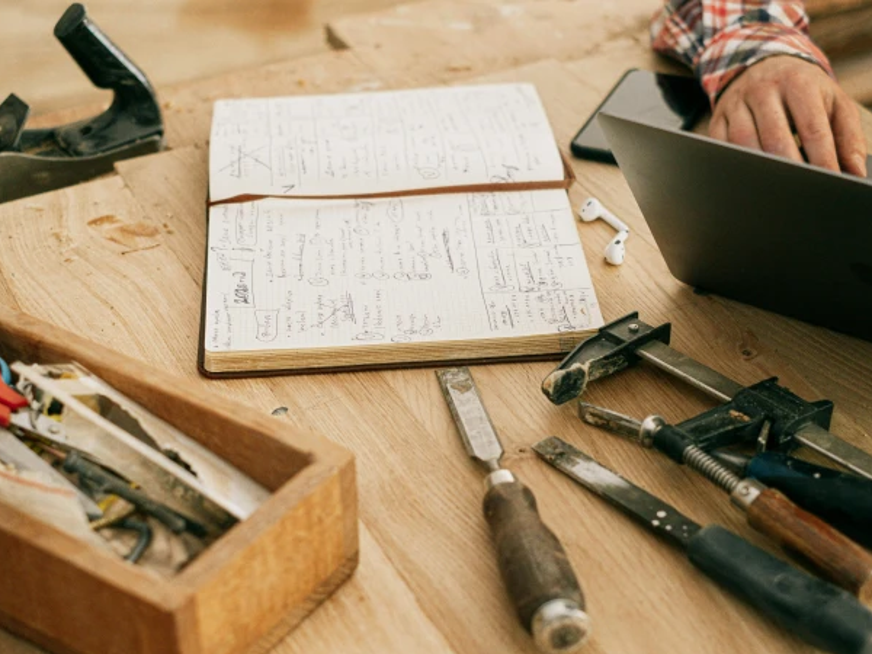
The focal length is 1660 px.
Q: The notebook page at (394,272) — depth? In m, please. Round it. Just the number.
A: 0.96
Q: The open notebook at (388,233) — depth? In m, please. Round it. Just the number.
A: 1.00
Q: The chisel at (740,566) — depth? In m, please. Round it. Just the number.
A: 0.77
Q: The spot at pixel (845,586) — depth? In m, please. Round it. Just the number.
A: 0.76
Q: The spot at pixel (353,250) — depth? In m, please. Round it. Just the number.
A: 0.98
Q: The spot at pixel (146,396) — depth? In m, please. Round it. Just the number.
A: 0.79
